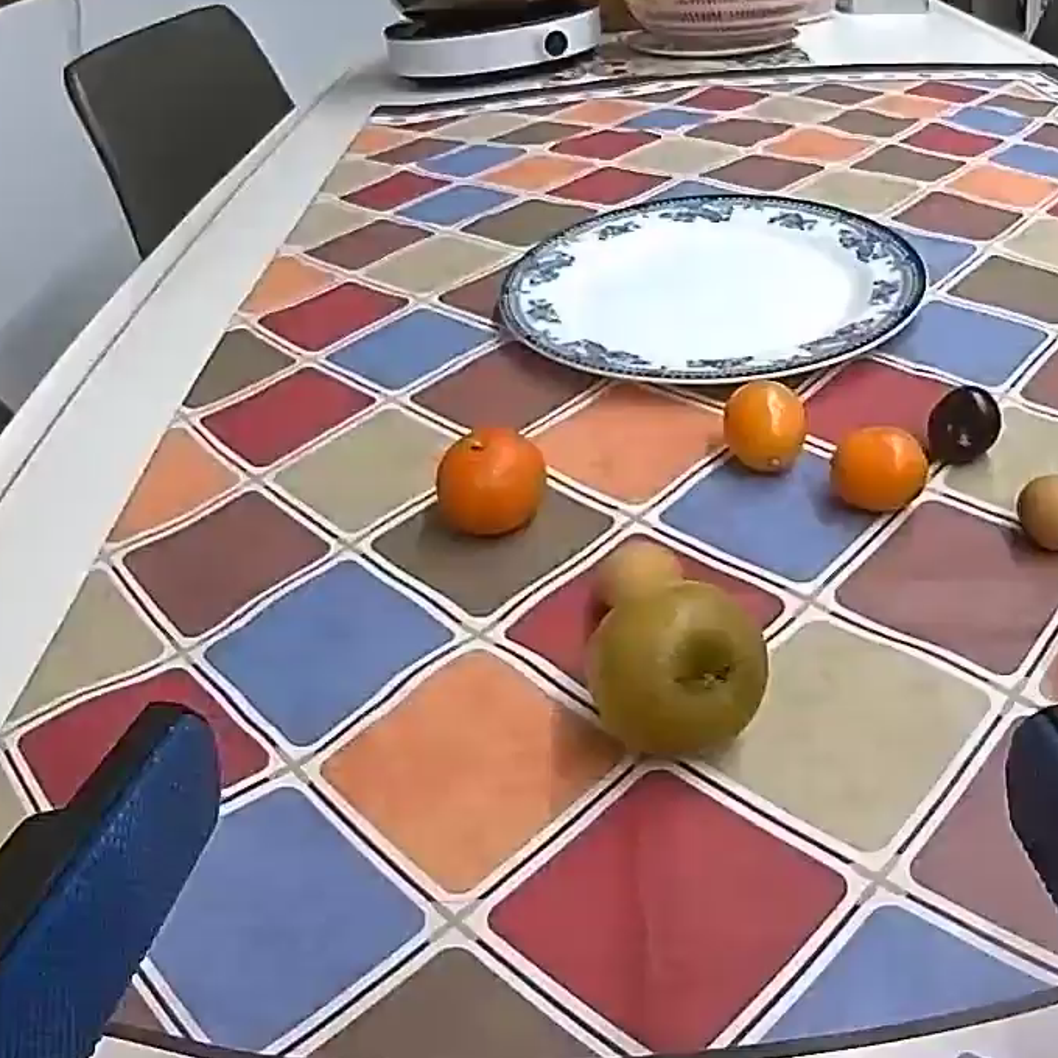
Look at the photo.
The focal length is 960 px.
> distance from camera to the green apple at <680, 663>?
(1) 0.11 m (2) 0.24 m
2
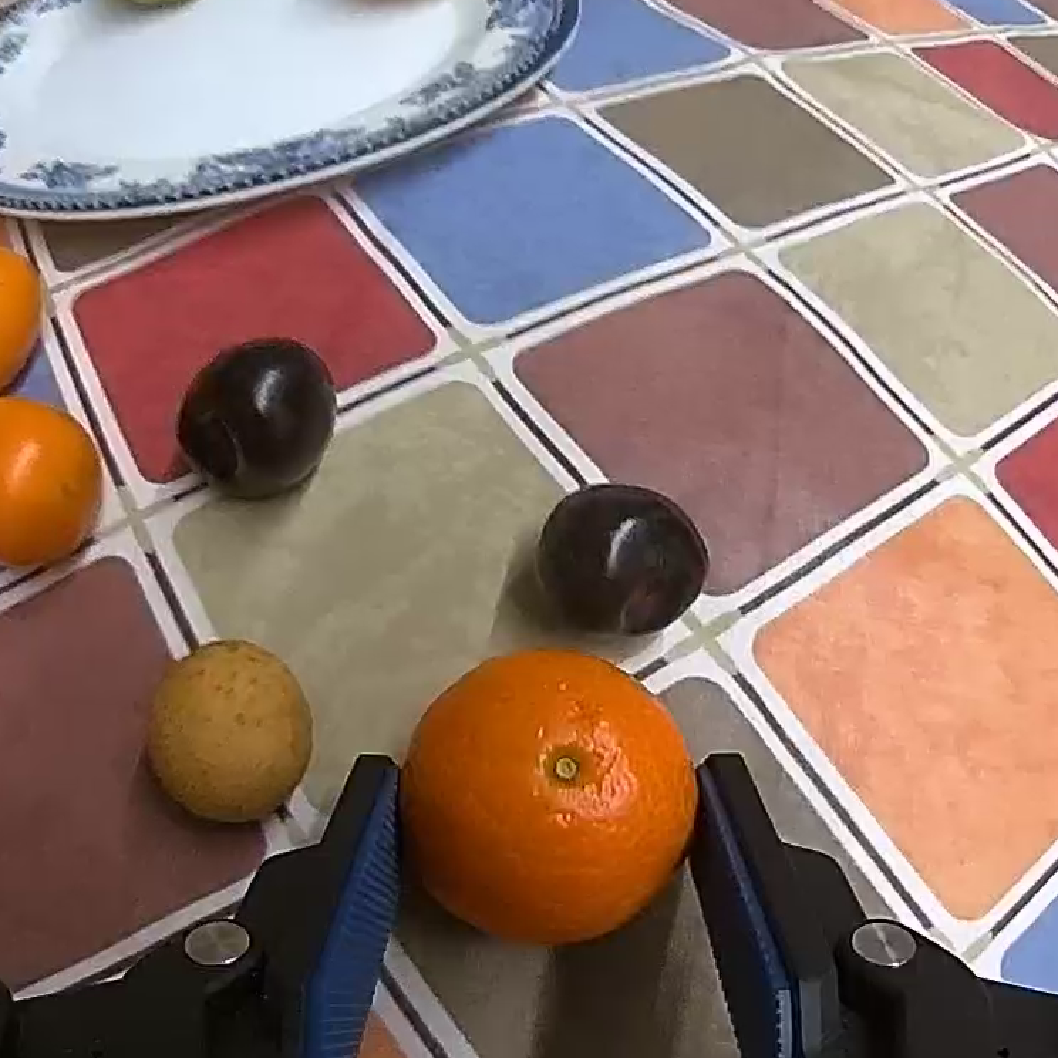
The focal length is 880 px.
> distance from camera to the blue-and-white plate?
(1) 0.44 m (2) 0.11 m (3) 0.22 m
3
